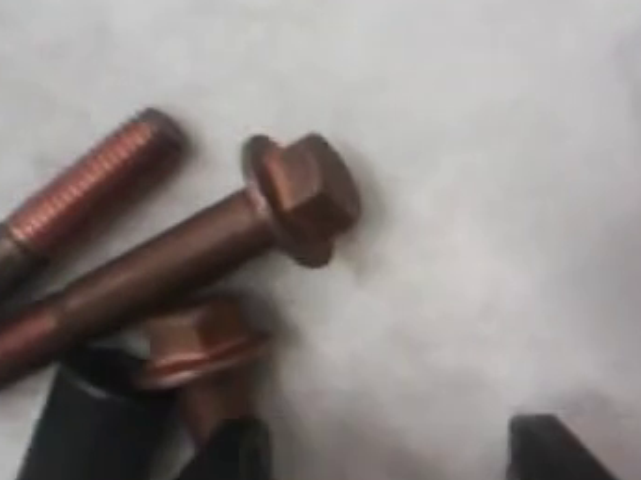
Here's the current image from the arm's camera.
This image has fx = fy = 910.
(1) camera to the spot at pixel column 171, row 147 distance pls
Answer in millimetres. Format: JSON
Solution: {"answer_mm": 136}
(2) Distance of the spot at pixel column 126, row 267 relative to the spot at pixel column 454, row 123 in millimetres? Format: JSON
Solution: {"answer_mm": 52}
(3) What's the spatial distance between the spot at pixel column 634, row 249 and the spot at pixel column 441, row 438 in millimetres? Format: JSON
Solution: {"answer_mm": 40}
